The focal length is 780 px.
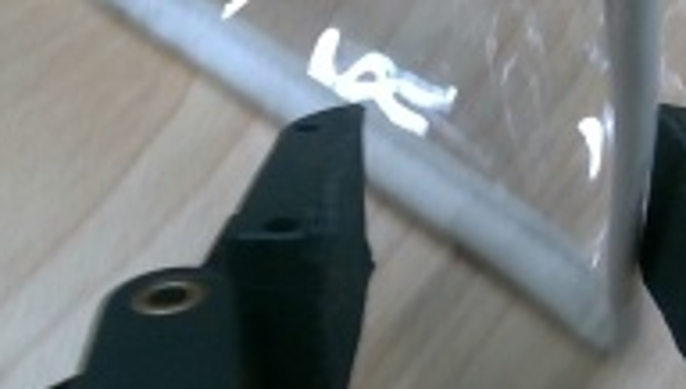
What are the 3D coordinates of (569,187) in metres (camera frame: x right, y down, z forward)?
(0.039, -0.001, 0.129)

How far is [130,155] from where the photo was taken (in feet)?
0.45

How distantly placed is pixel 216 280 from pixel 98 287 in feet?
0.17

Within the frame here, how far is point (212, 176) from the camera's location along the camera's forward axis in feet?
0.44

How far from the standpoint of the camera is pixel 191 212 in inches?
5.17

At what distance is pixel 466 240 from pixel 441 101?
0.03 meters

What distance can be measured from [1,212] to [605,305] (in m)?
0.10

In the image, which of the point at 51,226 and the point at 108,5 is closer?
the point at 51,226

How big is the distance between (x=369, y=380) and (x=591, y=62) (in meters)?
0.07

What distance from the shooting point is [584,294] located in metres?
0.12

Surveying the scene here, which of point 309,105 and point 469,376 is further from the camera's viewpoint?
point 309,105

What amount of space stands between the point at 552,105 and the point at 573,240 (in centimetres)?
2.7

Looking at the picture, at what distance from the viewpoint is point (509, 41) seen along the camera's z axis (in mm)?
145

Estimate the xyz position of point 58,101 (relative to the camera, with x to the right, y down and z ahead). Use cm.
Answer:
(-4.8, -1.6, 14.3)

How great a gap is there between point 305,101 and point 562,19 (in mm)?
52

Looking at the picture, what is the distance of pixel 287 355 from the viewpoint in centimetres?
8.2

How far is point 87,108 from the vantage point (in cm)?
14.2

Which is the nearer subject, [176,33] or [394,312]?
[394,312]

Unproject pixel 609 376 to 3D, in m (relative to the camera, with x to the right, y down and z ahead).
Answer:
(0.040, 0.028, 0.113)

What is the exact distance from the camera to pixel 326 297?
0.08m

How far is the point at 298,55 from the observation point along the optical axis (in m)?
0.15
